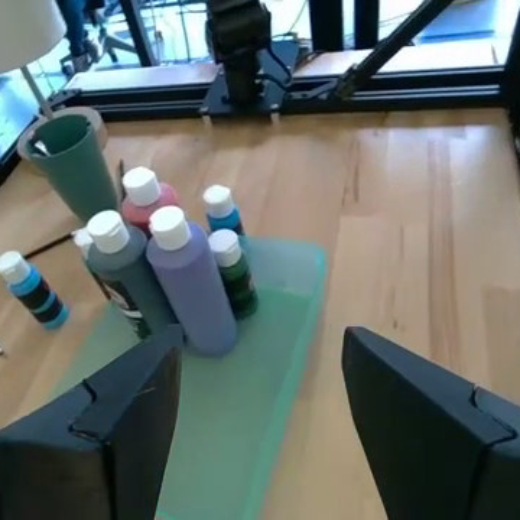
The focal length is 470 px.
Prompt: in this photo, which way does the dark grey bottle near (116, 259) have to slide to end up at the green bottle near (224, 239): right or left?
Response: right

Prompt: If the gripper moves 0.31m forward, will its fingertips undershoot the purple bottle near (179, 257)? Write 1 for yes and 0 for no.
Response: 0

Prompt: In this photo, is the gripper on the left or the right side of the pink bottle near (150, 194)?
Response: right

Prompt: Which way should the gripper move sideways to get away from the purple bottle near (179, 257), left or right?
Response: right

